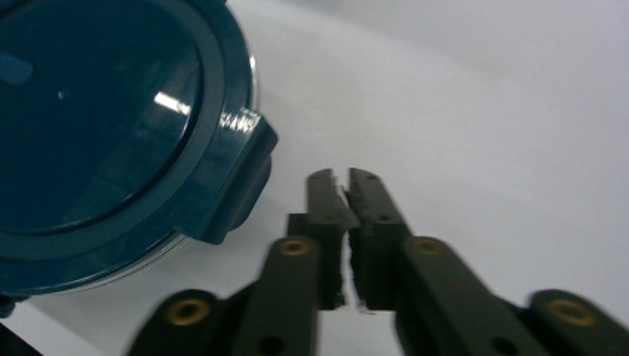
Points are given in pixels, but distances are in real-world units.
Distance (the spot at pixel column 525, row 91, the spot at pixel column 524, row 14):
2.2 inches
depth reading for the spot at pixel column 22, row 282:
4.6 inches
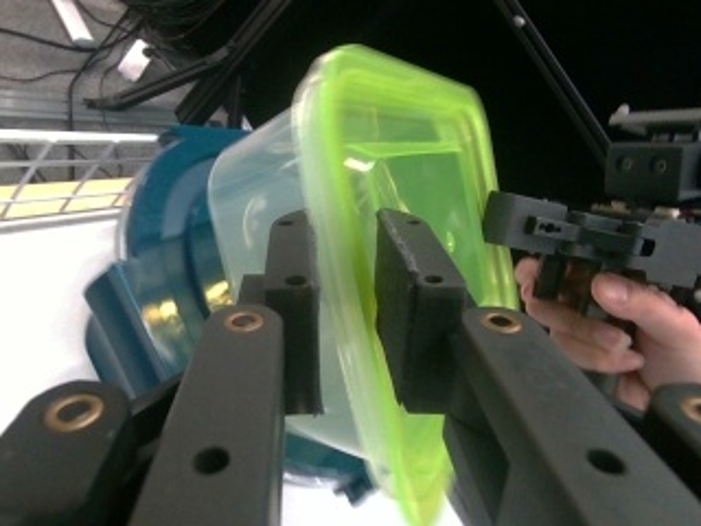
Distance (the spot at pixel column 575, row 31, the spot at pixel column 303, row 316):
46.4 inches
depth reading for the spot at pixel column 575, row 31:
40.8 inches
